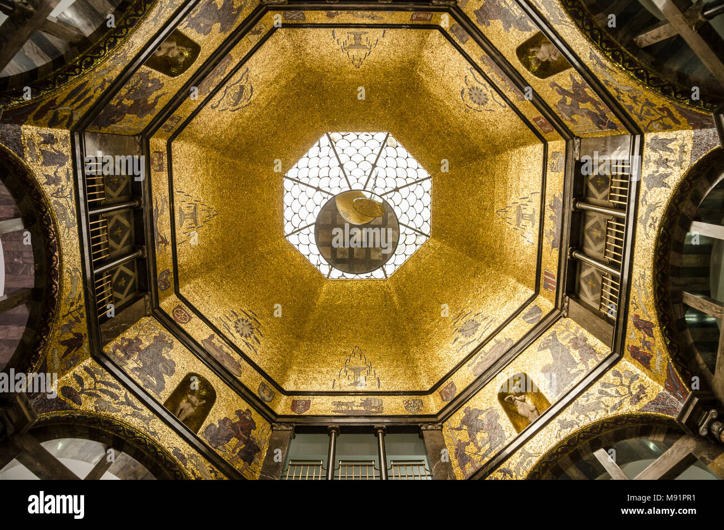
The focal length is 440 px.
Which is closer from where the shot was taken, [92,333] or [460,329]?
[92,333]

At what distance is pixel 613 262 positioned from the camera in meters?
8.66

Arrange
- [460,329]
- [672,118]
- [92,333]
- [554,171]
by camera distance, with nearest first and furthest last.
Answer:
[672,118]
[92,333]
[554,171]
[460,329]

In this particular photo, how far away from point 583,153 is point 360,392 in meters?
8.09

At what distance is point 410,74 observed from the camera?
1171 centimetres

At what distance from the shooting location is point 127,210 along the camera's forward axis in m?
9.52

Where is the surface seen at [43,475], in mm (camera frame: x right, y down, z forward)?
(-4948, 3273, 6828)

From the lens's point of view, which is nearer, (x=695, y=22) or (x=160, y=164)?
(x=695, y=22)

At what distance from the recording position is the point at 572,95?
8547mm

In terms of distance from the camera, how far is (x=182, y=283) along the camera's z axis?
1127 centimetres

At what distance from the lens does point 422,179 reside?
45.0 ft

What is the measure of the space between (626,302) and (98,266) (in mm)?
10104

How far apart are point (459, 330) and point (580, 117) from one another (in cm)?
625

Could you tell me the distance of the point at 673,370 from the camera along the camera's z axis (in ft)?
24.1

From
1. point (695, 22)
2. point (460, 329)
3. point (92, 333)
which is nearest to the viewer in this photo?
point (695, 22)

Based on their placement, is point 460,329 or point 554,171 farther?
point 460,329

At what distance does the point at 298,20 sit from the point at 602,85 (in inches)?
246

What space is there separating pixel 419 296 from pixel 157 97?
8.82 metres

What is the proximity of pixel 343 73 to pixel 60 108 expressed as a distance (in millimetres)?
6770

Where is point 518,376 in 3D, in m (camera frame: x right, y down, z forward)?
(3.72, 2.64, 10.41)

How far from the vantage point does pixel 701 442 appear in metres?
6.71

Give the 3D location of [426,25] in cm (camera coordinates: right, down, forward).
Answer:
(141, -521, 955)

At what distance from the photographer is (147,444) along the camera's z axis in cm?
854
